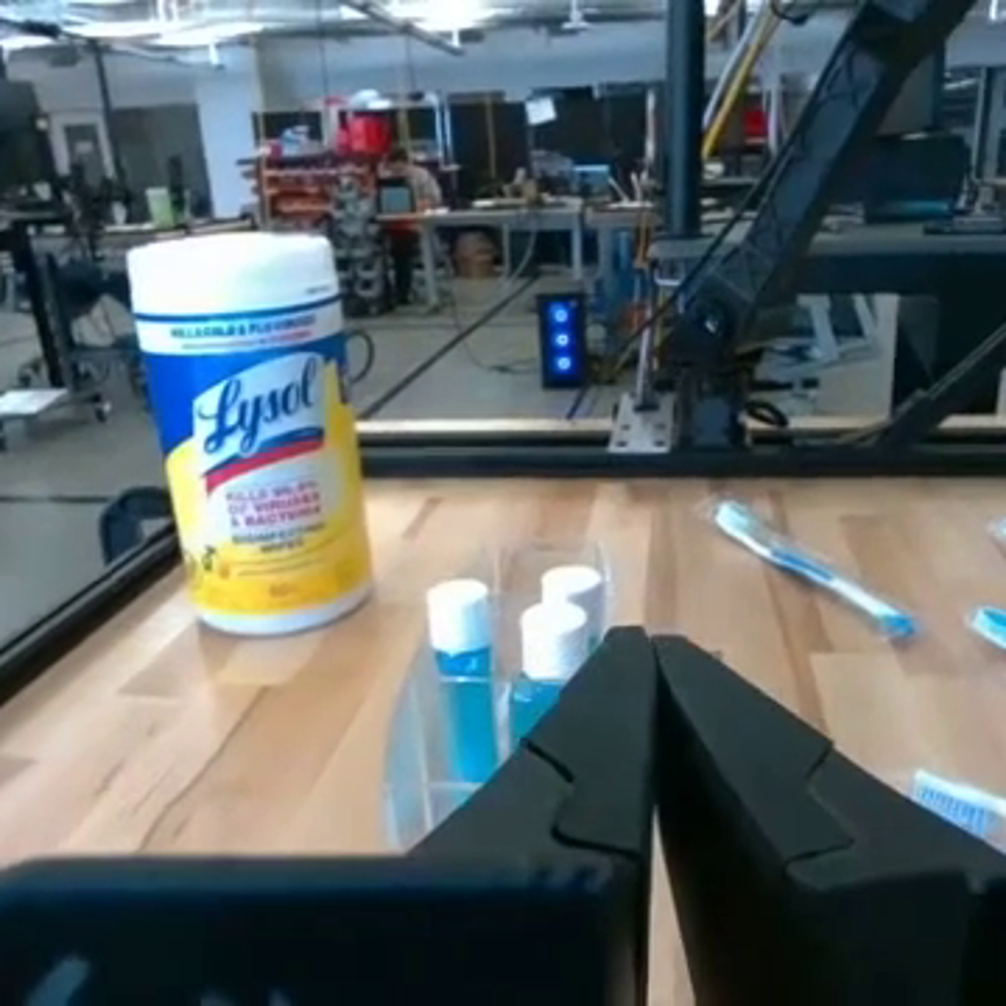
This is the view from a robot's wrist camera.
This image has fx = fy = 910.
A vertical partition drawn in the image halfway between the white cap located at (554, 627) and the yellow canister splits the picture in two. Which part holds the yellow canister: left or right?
Left.
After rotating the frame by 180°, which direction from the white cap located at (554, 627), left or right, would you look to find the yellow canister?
Right.
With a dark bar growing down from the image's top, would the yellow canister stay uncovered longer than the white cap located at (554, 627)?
No.
